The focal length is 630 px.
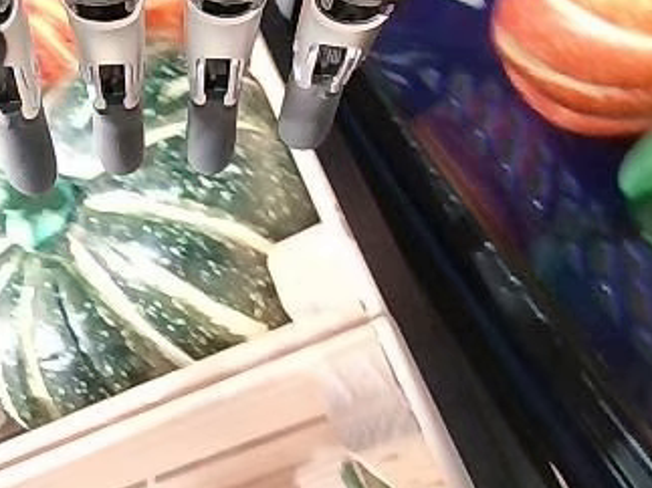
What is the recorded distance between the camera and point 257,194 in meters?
0.27

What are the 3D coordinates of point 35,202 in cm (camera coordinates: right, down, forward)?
(-13.2, -2.1, 27.8)

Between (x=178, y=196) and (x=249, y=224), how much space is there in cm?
3.1

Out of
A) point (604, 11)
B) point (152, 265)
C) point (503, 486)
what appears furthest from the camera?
point (604, 11)

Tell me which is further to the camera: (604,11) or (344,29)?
(604,11)

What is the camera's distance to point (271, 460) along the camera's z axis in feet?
0.98

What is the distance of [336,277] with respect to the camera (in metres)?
0.22

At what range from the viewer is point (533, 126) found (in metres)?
0.40

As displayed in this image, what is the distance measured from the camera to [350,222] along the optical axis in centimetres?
23.1

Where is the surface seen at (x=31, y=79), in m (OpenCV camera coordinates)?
(-0.064, -0.037, 0.135)

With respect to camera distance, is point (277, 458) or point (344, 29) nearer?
point (344, 29)

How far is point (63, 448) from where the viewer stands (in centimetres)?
21.4

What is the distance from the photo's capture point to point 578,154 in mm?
389

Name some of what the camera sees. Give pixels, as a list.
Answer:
- basket (527, 341)
- striped green squash (105, 271)

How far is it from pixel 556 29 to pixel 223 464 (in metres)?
0.26

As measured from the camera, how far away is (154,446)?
0.765 ft

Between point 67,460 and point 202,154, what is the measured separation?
5.01 inches

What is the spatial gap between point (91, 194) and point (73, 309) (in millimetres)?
54
